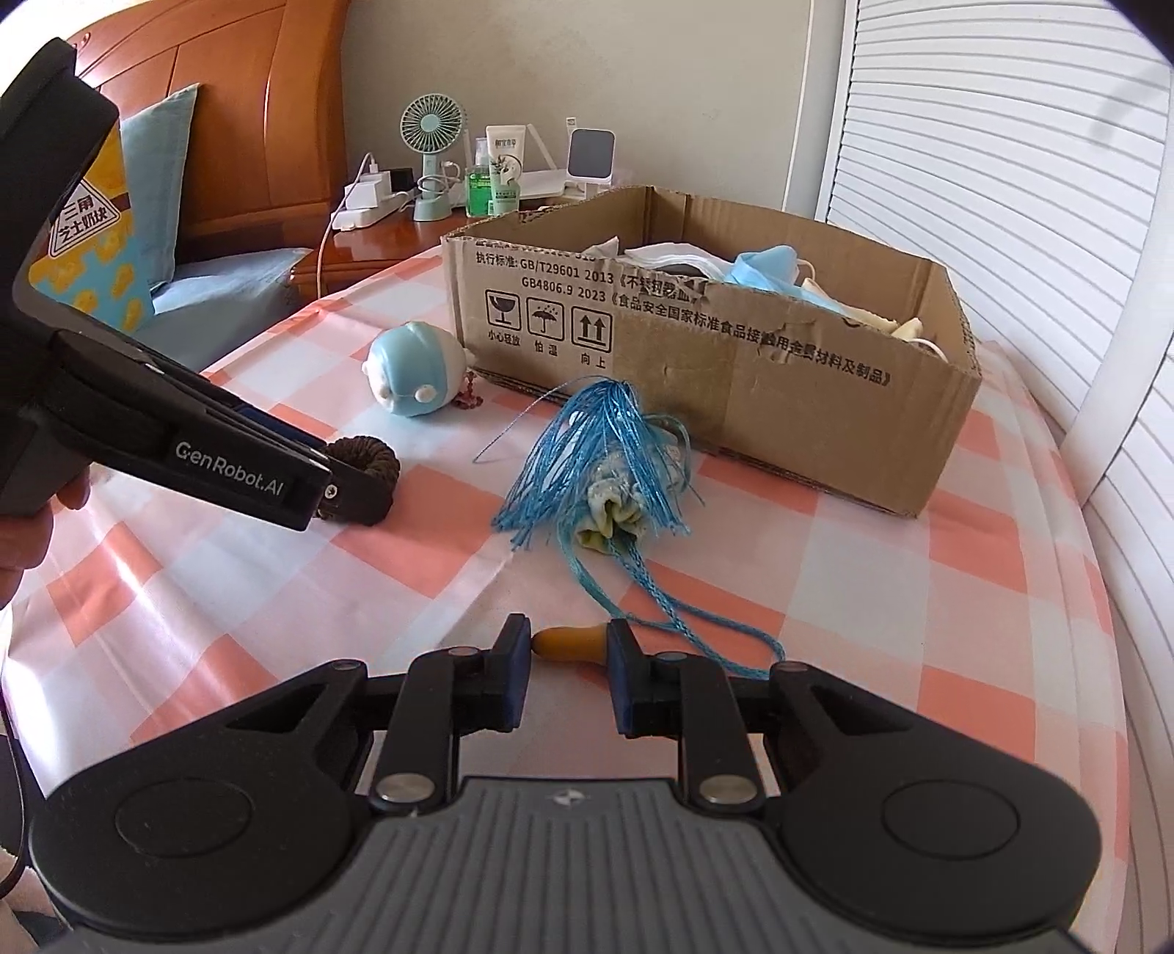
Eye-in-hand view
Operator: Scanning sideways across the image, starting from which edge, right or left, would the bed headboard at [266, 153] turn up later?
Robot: right
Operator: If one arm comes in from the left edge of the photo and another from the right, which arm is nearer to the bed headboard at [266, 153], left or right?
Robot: left
